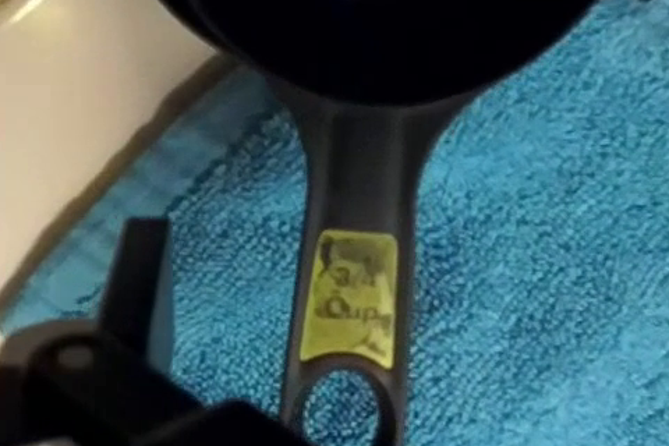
- To grasp the yellow label, what opening width is needed? Use inches.
- 0.7 inches
- What's the span of the yellow label along its longest direction?
a: 1.8 inches b: 0.9 inches
- b
- How far from the camera would you say the yellow label is?
a: 7.7 inches b: 4.2 inches c: 2.3 inches
- a
